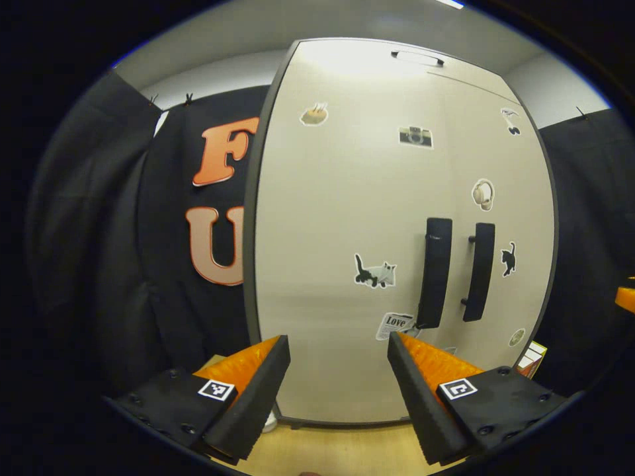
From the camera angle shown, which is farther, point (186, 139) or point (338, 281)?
point (186, 139)

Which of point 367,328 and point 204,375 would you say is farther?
point 367,328

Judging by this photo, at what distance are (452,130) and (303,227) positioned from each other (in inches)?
10.31

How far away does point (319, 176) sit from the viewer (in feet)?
0.774

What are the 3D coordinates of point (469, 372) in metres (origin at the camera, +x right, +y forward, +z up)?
(0.075, 0.065, -0.079)

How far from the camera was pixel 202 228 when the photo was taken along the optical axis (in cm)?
67.8

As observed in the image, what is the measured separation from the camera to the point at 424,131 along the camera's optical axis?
225 mm

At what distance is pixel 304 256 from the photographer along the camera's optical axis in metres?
0.235

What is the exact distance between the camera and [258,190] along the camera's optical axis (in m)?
0.242

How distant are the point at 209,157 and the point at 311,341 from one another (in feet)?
2.499

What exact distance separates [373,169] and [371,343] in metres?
0.243

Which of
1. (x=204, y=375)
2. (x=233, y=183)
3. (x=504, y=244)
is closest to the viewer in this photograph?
(x=204, y=375)

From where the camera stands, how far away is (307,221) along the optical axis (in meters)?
0.236

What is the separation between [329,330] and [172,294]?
78.2 cm

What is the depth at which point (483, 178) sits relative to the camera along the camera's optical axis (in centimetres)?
21.6

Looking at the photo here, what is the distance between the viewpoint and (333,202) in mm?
234

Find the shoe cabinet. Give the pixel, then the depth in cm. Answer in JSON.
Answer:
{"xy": [345, 264], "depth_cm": 23.2}

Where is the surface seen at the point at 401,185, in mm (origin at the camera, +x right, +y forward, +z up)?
(98, 227, 71)
